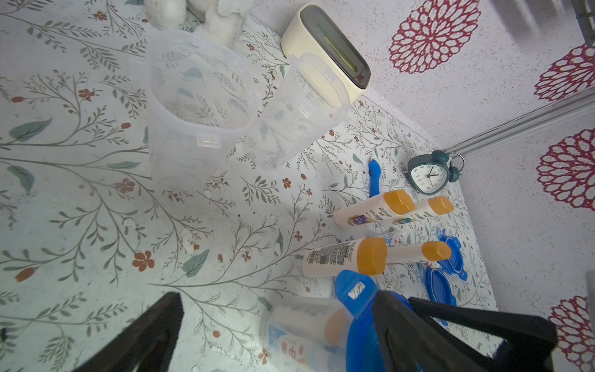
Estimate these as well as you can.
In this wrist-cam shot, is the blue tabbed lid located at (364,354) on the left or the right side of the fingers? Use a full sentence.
The side of the gripper that the blue tabbed lid located at (364,354) is on is the right.

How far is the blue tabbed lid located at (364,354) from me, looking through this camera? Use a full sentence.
Measured from the camera, the blue tabbed lid located at (364,354) is 0.128 metres away.

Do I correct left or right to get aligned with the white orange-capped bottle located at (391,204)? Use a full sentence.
In this image, the white orange-capped bottle located at (391,204) sits on the gripper's right.

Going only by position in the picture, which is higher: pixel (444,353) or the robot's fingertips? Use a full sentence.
The robot's fingertips are higher in the picture.

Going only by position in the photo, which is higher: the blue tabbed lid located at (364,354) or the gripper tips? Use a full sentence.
The gripper tips are higher in the photo.

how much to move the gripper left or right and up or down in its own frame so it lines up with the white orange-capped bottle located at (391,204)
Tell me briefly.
It's 0.151 metres right and 0.066 metres down.

